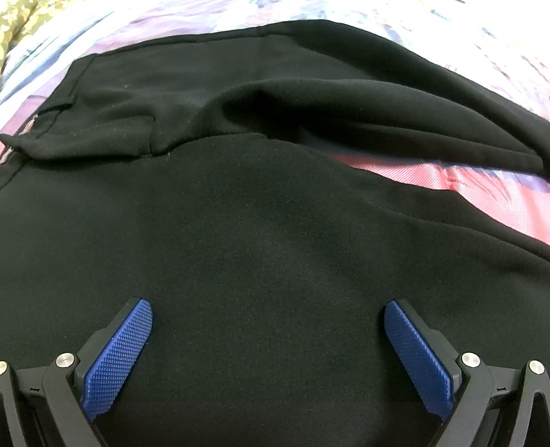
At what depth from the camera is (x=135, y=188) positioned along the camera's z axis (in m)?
0.129

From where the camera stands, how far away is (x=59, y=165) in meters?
0.141

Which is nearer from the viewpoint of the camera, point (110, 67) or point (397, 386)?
point (397, 386)

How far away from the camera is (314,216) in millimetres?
118

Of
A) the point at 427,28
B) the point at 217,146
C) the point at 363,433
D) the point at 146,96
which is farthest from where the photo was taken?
the point at 427,28

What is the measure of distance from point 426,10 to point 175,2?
1.944 ft

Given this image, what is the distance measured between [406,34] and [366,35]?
0.196 meters

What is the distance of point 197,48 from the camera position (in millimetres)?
222

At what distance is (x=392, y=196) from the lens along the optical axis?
128mm

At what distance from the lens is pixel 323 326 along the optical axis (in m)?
0.096

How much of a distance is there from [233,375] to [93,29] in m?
0.569

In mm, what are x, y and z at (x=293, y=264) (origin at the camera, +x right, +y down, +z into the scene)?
(7, 16, 107)

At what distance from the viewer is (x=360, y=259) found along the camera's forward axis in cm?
11.0

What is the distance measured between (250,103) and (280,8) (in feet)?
1.061

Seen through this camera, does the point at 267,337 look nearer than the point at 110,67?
Yes

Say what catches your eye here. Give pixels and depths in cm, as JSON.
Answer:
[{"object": "black woven pants", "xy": [270, 239], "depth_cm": 11.2}]

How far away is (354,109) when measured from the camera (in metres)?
0.138

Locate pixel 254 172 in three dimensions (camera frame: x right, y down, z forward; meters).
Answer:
(-0.009, -0.023, 0.123)
